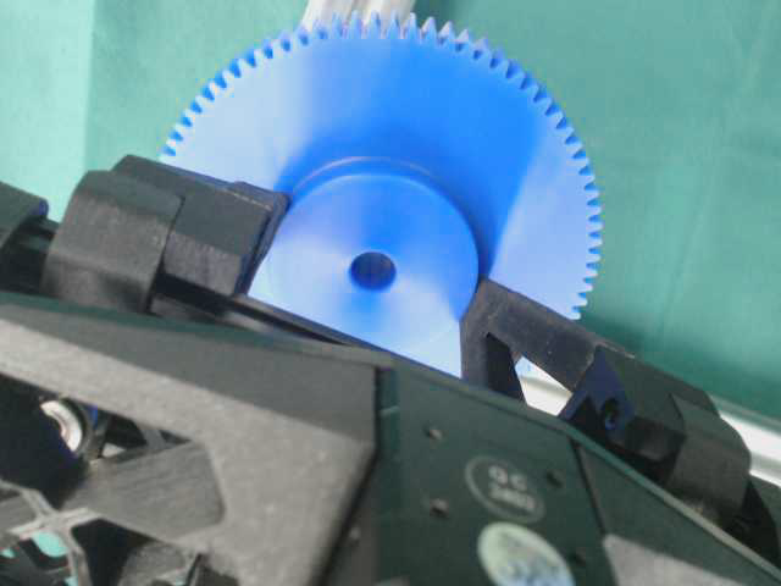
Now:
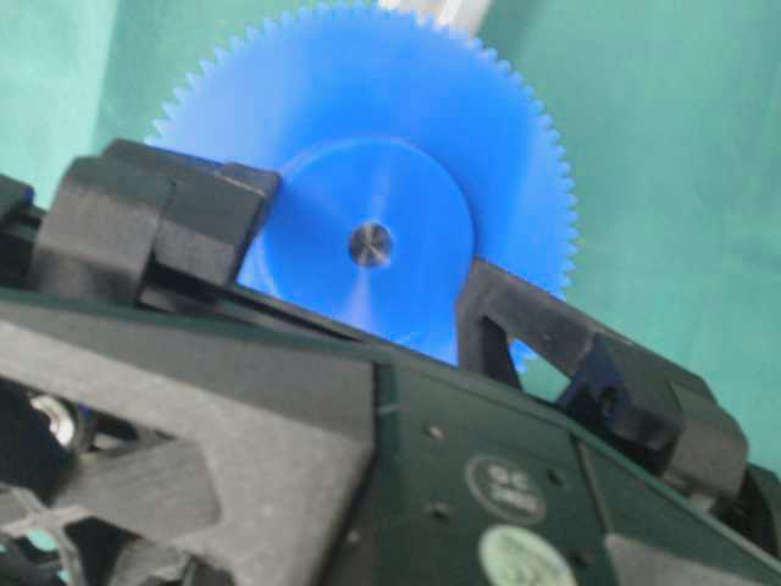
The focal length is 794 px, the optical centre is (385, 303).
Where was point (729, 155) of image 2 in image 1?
[660, 41]
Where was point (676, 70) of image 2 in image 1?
out of view
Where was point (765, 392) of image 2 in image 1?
[700, 271]
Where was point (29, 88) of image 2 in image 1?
out of view
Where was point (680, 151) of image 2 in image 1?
[611, 41]
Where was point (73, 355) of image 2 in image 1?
moved
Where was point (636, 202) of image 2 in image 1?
[570, 93]
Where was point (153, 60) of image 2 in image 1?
out of view
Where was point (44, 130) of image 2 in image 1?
out of view
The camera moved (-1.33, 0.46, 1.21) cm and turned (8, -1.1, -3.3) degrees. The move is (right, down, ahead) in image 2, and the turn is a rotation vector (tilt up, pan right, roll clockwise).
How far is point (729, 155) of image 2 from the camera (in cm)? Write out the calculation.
Same point in image 1: (660, 41)
Lens distortion: small
With the camera's turn undone = (660, 41) rotated by (-8, 1.1, 3.3) degrees = (679, 174)
Parallax in x = 679 - 729 = -50 px
Pixels from centre = 679 - 385 = 294 px
Depth = (focal length · move right - pixels from centre · move ahead) / parallax = (794 · (-1.33) - 294 · 1.21) / (-50) = (-1056.02 - 355.74) / (-50) = -1411.76 / (-50) = 28.2 cm
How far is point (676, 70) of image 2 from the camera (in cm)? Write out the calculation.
Same point in image 1: out of view, so can't triangulate
Depth by eye ≈ 27.2 cm
